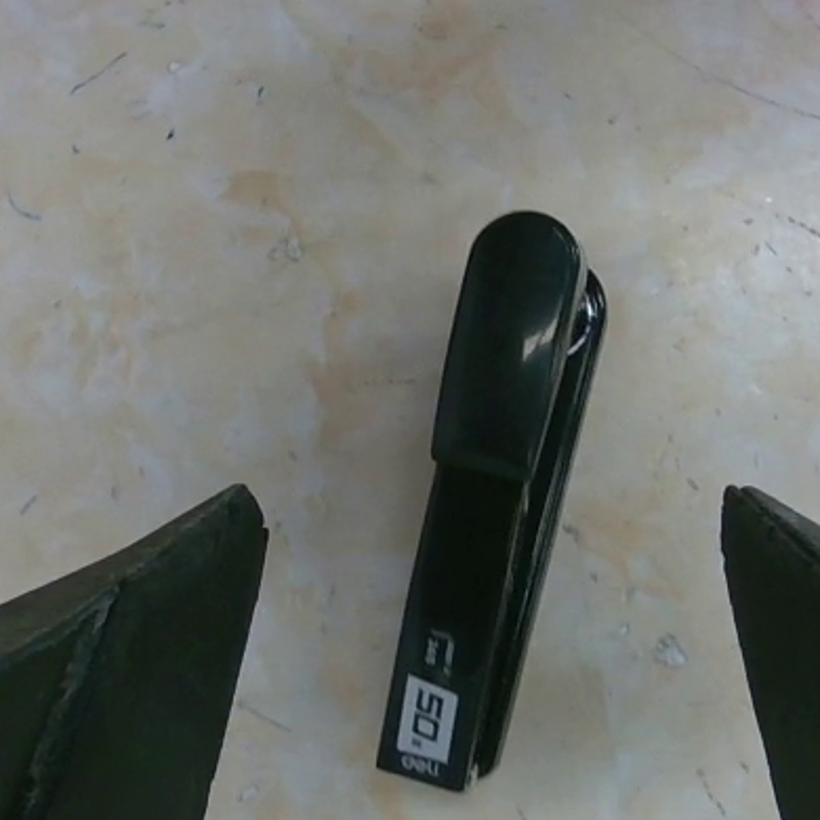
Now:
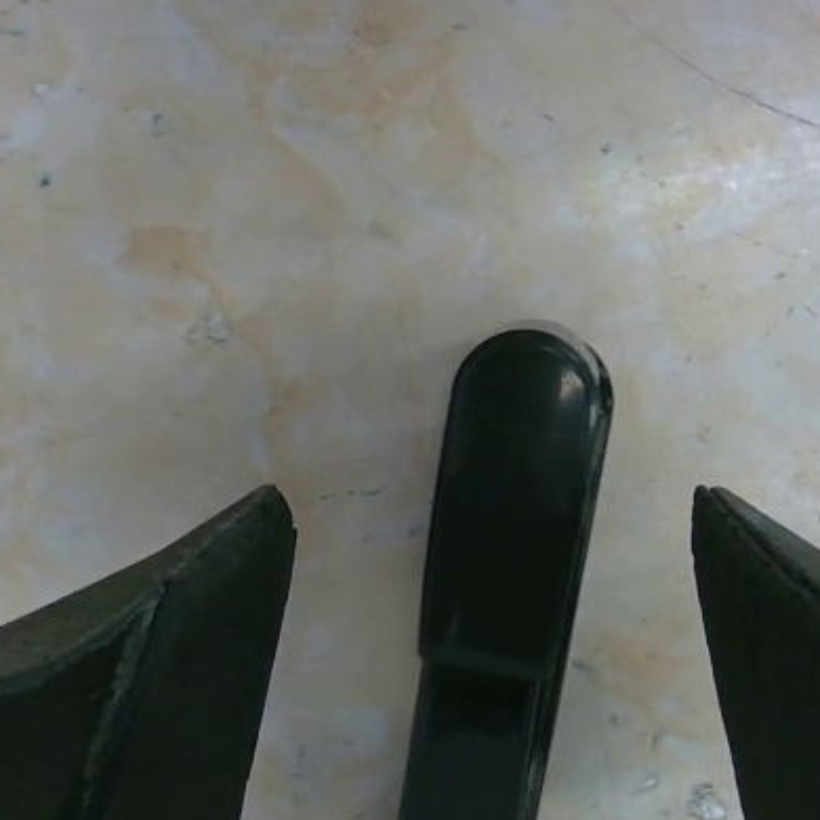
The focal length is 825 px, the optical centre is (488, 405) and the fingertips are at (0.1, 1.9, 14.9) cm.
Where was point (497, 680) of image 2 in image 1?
[489, 477]
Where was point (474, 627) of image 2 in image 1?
[473, 433]
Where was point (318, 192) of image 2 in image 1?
[381, 148]
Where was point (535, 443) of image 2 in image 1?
[529, 288]
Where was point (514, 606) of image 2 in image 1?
[506, 416]
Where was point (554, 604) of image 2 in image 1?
[535, 412]
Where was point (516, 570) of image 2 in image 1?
[509, 387]
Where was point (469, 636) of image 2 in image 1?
[470, 440]
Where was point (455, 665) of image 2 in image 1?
[457, 466]
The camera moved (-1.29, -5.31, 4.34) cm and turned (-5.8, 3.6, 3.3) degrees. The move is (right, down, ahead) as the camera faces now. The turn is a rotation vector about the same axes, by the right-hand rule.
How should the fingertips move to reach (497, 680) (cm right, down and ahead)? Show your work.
In image 1: (489, 477)
Lens distortion: small
Without the rotation = (489, 477) rotated by (5.8, -3.6, -3.3) degrees = (439, 395)
Disparity in y = 395 - 680 = -285 px
Pixels from centre = 395 - 405 = -10 px
Depth = (focal length * move down - pixels from centre * move ahead) / disparity = (825 * (-5.31) - (-10) * 4.34) / (-285) = (-4380.75 - (-43.4)) / (-285) = -4337.35 / (-285) = 15.2 cm
Right of the camera = (x - centre x) * depth / focal length = (497 - 488) * 15.2 / 825 = 0.2 cm
Down from the camera = (y - centre y) * depth / focal length = (680 - 405) * 15.2 / 825 = 5.1 cm
From the fingertips = (right, down, depth) - fingertips = (0.2, 5.1, 15.2) - (0.1, 1.9, 14.9) = (0.1, 3.2, 0.3) cm
If I closed now, would that point be between the fingertips? no
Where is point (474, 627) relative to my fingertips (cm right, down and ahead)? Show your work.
In image 1: (473, 433)
Lens distortion: small
Without the rotation = (473, 433) rotated by (5.8, -3.6, -3.3) degrees = (420, 352)
Disparity in y = 352 - 627 = -275 px
Pixels from centre = 352 - 405 = -53 px
Depth = (focal length * move down - pixels from centre * move ahead) / disparity = (825 * (-5.31) - (-53) * 4.34) / (-275) = (-4380.75 - (-230.02)) / (-275) = -4150.73 / (-275) = 15.1 cm
Right of the camera = (x - centre x) * depth / focal length = (474 - 488) * 15.1 / 825 = -0.3 cm
Down from the camera = (y - centre y) * depth / focal length = (627 - 405) * 15.1 / 825 = 4.1 cm
From the fingertips = (right, down, depth) - fingertips = (-0.3, 4.1, 15.1) - (0.1, 1.9, 14.9) = (-0.4, 2.2, 0.2) cm
If I closed now, would that point be between the fingertips? maybe
